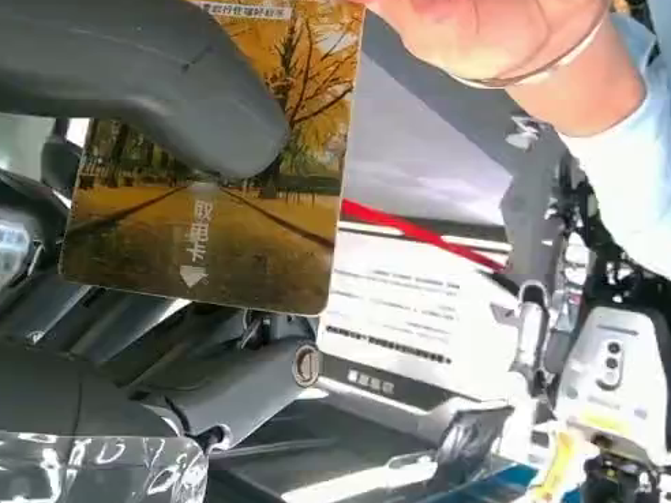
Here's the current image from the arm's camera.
From where the picture was taken, pixel (543, 329) is about 2.02m away.
The real-world distance between pixel (613, 255) and pixel (543, 329) is approximately 0.31m.
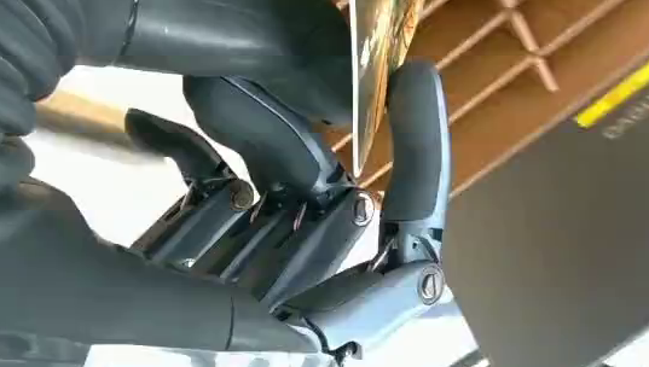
From where the picture was taken, pixel (71, 181) is about 0.29m away.
The real-world distance between pixel (123, 151) and pixel (451, 75) is approximately 0.18m.
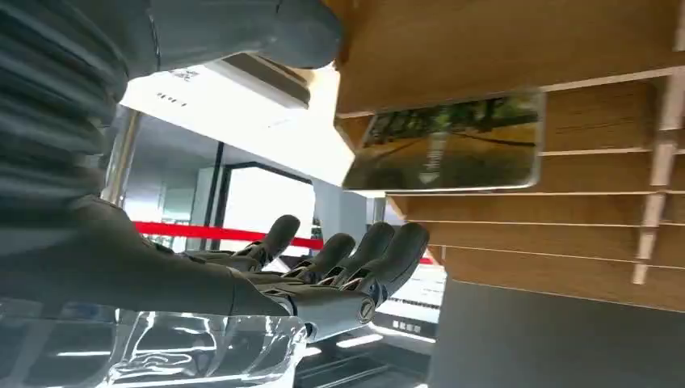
From where the picture was taken, pixel (460, 183) is about 0.09m away.
The real-world distance between pixel (556, 266) and pixel (572, 251) is approximately 0.03m.
